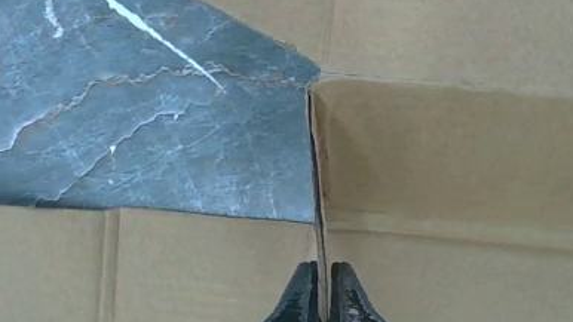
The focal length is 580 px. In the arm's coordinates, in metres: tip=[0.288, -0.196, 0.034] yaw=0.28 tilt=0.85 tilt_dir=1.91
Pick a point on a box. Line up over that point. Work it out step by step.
Box: at (549, 36)
Where the gripper would land: (326, 267)
Error right in the image ≈ 0.064 m
Error up in the image ≈ 0.066 m
Image right, in the arm's axes = (cos(yaw), sin(yaw)) = (cos(0.28), sin(0.28)) = (0.961, 0.276)
Image up, in the arm's axes = (-sin(yaw), cos(yaw)) = (-0.276, 0.961)
Move = error right × image right + error up × image up = 0.064 × (0.961, 0.276) + 0.066 × (-0.276, 0.961) = (0.043, 0.081) m
Goal = tip + move = (0.288, -0.196) + (0.043, 0.081) = (0.331, -0.115) m
Distance to move = √(0.043² + 0.081²) = 0.092 m
Lined up to begin with (within 0.02 m)? 0.092 ≥ 0.02, so no
